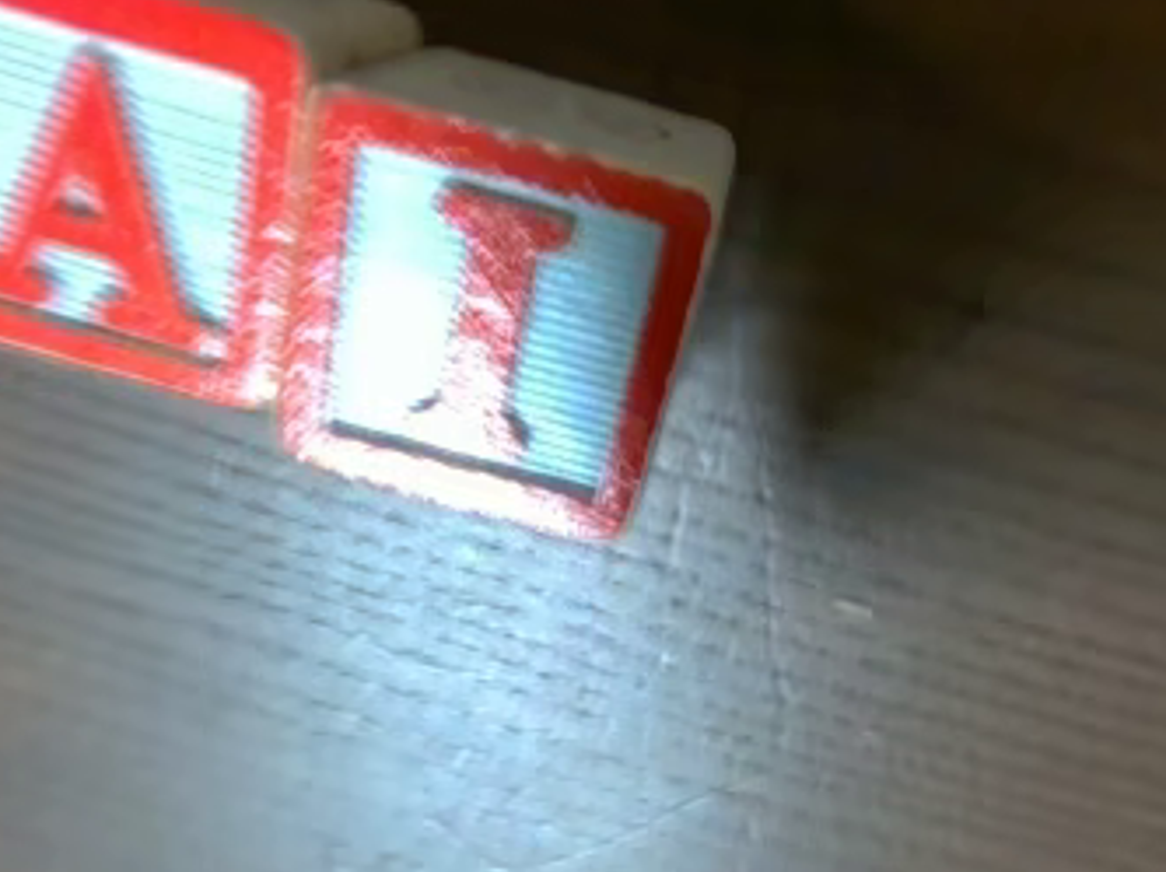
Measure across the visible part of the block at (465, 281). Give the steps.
Physical size ≈ 2.8 cm
Edges: (303, 236), (681, 341)
Size in the image = √((681 − 303)² + (341 − 236)²) = 392 px
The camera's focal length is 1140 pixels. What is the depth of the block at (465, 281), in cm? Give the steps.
Distance from the camera = focal length × physical size ÷ size in the image = 1140 × 2.8 ÷ 392 = 8.1 cm
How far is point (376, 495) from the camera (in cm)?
12.7
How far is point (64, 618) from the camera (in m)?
0.140
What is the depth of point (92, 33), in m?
0.077
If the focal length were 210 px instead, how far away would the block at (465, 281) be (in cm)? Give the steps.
Distance from the camera = focal length × physical size ÷ size in the image = 210 × 2.8 ÷ 392 = 1.5 cm
